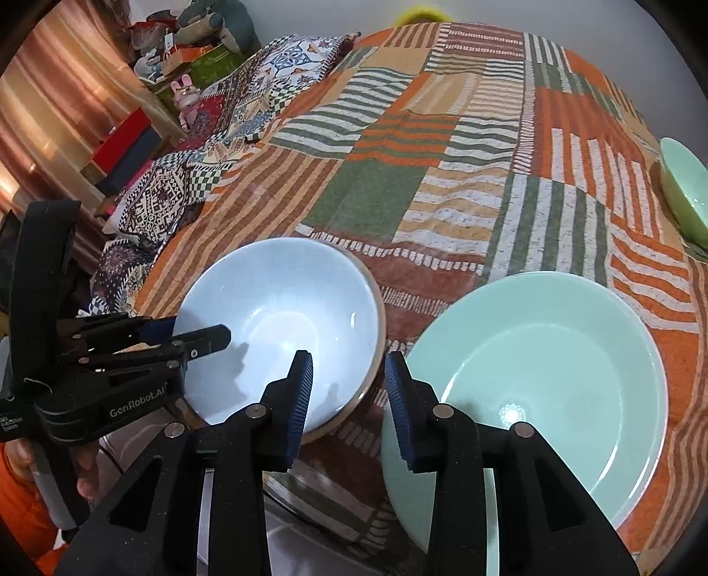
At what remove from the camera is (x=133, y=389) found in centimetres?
8.7

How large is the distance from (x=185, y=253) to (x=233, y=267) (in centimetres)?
15.0

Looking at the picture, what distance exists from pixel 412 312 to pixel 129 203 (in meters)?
0.716

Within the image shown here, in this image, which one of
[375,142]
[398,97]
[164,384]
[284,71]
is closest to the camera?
[164,384]

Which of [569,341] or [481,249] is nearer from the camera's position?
[569,341]

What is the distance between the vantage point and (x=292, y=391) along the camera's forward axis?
84mm

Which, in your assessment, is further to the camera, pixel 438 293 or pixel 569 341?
pixel 438 293

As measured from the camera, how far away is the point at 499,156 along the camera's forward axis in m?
0.211

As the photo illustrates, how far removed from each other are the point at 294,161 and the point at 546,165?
0.944 ft

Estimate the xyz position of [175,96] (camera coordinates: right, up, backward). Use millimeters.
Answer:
(-550, 637, -576)

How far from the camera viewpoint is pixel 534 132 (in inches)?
8.11

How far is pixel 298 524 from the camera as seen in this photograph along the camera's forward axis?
0.435ft

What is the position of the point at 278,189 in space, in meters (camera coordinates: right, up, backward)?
(-0.081, 0.124, -0.300)

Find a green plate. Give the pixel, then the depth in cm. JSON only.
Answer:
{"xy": [552, 377], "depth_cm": 12.3}

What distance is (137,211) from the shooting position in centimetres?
50.5

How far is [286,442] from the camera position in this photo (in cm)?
6.4

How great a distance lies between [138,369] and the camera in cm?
10.2

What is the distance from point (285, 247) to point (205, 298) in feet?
0.214
